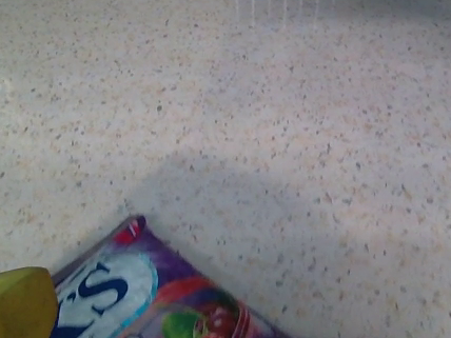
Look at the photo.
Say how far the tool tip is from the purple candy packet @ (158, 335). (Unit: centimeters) 5.5 cm
